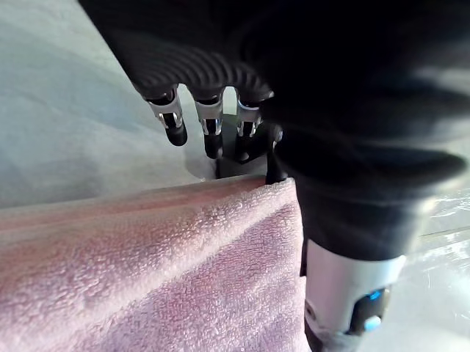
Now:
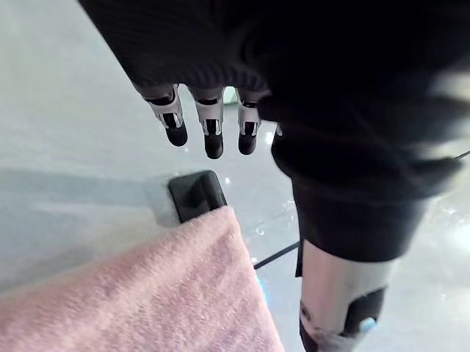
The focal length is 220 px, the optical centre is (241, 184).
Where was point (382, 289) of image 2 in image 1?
on the gripper
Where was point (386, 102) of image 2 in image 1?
on the gripper
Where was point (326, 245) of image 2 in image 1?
on the gripper
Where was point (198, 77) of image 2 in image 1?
on the gripper
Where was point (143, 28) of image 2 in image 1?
on the gripper
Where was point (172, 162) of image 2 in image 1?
hidden
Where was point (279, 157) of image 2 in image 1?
on the gripper
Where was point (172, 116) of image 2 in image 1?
on the gripper
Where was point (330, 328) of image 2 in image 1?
on the gripper
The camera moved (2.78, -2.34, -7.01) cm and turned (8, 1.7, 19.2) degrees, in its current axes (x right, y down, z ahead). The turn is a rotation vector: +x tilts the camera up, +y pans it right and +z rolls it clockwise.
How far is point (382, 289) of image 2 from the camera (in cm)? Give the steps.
Same point in image 1: it moves with the camera, so can't triangulate
Estimated depth: about 7.1 cm
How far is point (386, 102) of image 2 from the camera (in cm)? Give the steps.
Same point in image 1: it moves with the camera, so can't triangulate
Estimated depth: about 4.6 cm
